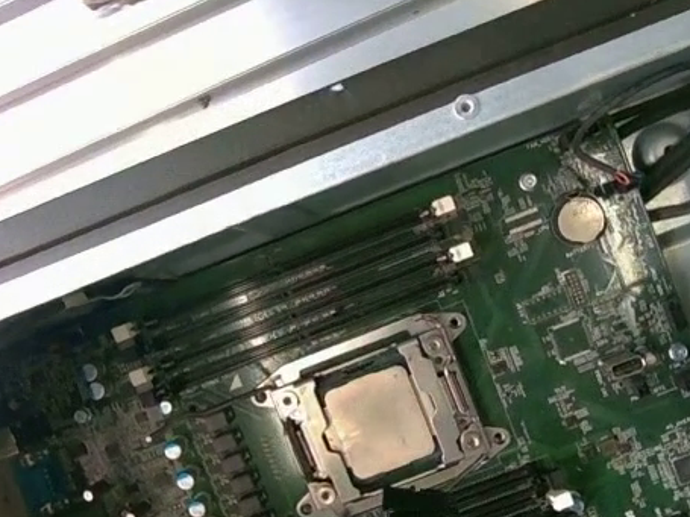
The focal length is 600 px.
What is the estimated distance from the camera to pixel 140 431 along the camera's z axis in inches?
11.07

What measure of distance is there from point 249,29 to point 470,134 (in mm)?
210

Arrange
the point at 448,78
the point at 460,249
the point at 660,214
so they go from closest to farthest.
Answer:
the point at 448,78
the point at 460,249
the point at 660,214

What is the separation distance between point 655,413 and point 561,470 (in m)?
0.050

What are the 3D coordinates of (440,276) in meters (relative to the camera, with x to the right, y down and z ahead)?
(0.042, 0.008, 0.263)

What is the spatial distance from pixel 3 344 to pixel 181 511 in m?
0.108

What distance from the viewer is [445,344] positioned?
10.29 inches

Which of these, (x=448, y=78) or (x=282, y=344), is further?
(x=282, y=344)

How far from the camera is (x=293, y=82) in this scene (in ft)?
0.974

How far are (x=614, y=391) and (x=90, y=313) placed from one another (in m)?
0.241

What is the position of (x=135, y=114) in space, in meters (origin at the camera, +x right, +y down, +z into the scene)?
(-0.102, -0.070, 0.303)

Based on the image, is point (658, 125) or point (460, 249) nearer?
point (460, 249)

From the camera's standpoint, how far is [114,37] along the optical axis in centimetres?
30.4

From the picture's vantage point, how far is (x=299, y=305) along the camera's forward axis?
272 millimetres

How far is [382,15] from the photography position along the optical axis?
29.1cm

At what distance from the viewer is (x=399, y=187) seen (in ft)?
0.862

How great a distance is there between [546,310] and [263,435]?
0.141 m

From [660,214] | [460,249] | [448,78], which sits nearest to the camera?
[448,78]

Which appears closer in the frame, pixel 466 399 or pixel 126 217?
pixel 126 217

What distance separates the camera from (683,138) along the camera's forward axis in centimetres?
26.6

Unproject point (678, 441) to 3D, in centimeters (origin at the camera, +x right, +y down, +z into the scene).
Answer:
(15.0, 8.3, 25.7)

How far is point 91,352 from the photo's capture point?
0.283 m

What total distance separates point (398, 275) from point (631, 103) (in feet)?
0.439
